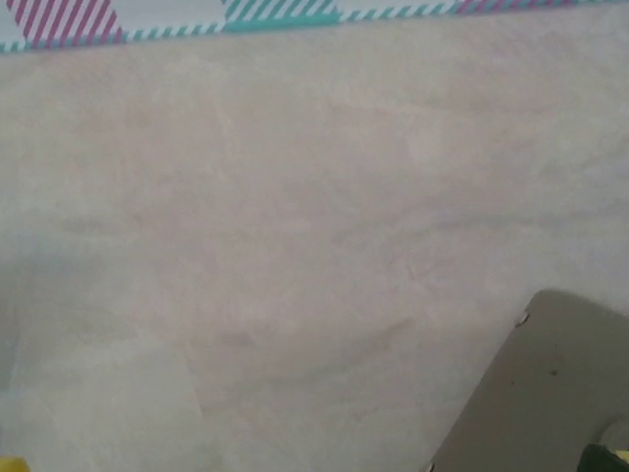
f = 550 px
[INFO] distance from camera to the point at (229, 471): 20 cm.
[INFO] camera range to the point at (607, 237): 25 cm.
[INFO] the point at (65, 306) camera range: 26 cm.
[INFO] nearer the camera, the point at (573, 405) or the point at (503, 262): The point at (573, 405).
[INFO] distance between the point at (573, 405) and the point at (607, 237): 10 cm.
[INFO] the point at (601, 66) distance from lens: 34 cm.
